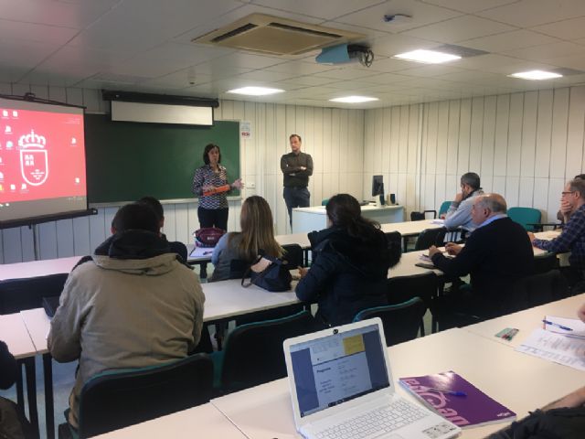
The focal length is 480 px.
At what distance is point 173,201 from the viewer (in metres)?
7.21

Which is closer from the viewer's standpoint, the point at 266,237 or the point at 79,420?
the point at 79,420

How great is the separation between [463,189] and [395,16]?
110 inches

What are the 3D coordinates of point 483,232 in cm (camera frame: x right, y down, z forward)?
(129, 9, 324)

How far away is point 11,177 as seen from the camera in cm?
460

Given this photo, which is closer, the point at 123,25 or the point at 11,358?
the point at 11,358

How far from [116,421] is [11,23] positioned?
9.46 feet

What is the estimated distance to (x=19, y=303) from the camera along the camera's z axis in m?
2.91

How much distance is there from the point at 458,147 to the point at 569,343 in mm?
6274

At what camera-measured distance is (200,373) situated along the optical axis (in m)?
1.77

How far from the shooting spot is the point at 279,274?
2959mm

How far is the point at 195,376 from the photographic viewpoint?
5.76 ft

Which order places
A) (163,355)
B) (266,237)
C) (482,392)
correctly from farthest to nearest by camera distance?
(266,237)
(163,355)
(482,392)

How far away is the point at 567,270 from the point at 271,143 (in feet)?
17.2

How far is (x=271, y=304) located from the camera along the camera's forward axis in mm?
2756

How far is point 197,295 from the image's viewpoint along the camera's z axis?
6.63ft

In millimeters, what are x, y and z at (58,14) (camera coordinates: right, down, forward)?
(-1493, -1307, 3041)

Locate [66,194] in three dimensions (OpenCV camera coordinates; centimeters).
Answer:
(-252, -28, 533)

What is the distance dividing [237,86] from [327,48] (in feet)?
8.18

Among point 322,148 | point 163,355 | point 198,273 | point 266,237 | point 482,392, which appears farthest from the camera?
point 322,148

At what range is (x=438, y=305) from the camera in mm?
3719

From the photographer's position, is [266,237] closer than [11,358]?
No

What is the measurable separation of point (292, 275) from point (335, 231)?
76 centimetres
